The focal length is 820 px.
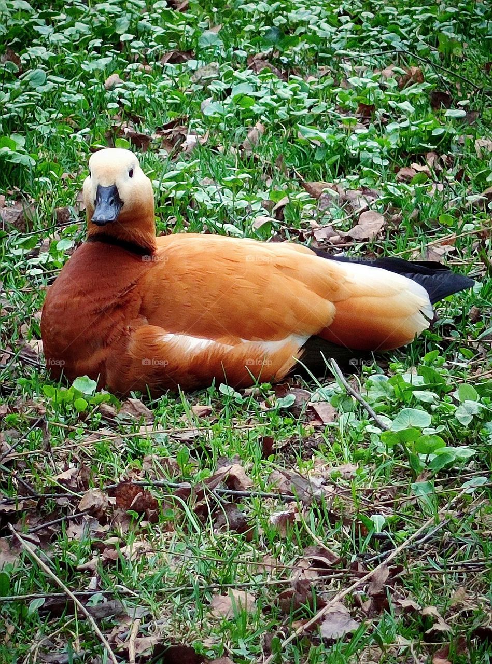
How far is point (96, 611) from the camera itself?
8.77ft

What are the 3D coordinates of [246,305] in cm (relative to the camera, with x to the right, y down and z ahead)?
(0, -13, 388)

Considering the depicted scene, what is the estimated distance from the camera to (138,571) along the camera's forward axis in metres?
2.86

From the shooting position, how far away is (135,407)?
3.79m

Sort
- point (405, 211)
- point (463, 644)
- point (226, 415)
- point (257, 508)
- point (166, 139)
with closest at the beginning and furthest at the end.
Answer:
1. point (463, 644)
2. point (257, 508)
3. point (226, 415)
4. point (405, 211)
5. point (166, 139)

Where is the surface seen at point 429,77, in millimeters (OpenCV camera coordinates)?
(1520, -2112, 6836)

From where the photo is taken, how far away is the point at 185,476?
3359 millimetres

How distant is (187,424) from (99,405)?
44 cm

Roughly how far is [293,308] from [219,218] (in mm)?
1541

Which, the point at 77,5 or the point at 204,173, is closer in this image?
the point at 204,173

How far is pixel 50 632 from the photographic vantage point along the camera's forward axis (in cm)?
263

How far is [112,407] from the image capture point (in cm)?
381

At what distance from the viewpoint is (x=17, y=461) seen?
11.3 feet

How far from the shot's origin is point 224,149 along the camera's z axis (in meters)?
5.89

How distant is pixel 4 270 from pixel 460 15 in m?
5.01

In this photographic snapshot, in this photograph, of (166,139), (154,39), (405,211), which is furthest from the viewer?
(154,39)

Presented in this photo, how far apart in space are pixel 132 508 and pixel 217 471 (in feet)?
1.23

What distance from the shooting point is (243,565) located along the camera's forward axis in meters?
2.89

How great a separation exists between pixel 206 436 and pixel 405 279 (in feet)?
4.53

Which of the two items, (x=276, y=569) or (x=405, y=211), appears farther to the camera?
(x=405, y=211)

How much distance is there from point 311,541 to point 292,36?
5.49m

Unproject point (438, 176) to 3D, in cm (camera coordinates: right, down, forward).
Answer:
(134, -108, 571)

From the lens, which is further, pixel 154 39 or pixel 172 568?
pixel 154 39
